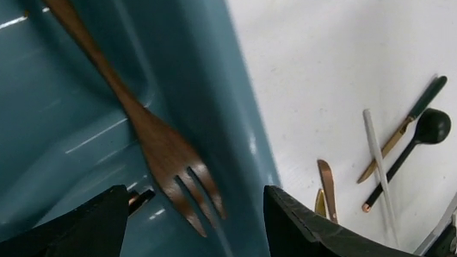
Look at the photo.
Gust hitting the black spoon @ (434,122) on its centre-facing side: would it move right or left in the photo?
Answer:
Right.
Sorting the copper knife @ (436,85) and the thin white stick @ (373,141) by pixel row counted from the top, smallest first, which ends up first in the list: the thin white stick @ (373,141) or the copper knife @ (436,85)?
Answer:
The copper knife.
